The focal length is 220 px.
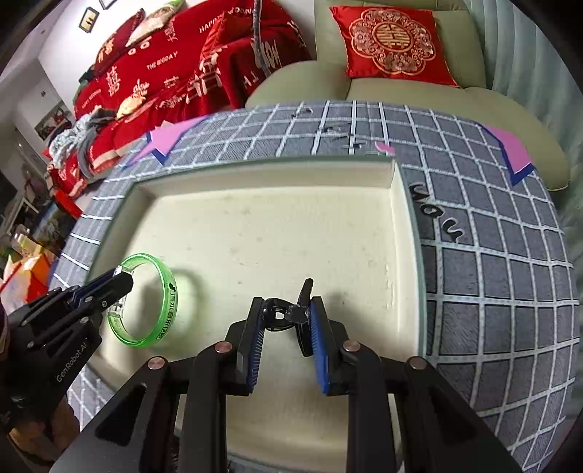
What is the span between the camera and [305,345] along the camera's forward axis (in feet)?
0.39

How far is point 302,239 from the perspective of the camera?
17.0 cm

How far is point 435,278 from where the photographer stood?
0.13 m

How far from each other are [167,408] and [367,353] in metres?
0.07

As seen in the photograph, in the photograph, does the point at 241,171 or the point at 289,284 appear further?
the point at 241,171

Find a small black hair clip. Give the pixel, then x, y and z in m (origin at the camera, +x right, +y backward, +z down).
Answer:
(302, 298), at (0.010, -0.124, 0.028)

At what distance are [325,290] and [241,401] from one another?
9.6 centimetres

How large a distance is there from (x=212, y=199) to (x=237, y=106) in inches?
24.68

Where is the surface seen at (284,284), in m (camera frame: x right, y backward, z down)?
(-0.001, -0.156, 0.025)

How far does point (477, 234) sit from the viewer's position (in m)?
0.14

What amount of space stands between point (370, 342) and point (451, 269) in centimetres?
8.3

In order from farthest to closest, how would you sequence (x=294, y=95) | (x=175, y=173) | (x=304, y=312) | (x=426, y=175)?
(x=294, y=95) → (x=175, y=173) → (x=426, y=175) → (x=304, y=312)

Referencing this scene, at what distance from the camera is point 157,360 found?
0.202 ft

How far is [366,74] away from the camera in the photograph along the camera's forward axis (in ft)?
1.79

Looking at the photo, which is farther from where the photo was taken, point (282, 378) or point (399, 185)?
point (399, 185)

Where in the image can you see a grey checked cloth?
(492,255)

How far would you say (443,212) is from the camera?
0.513 ft

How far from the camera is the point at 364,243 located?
0.519 ft

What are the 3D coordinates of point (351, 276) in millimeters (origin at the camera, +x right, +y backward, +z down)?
(46, -149, 19)
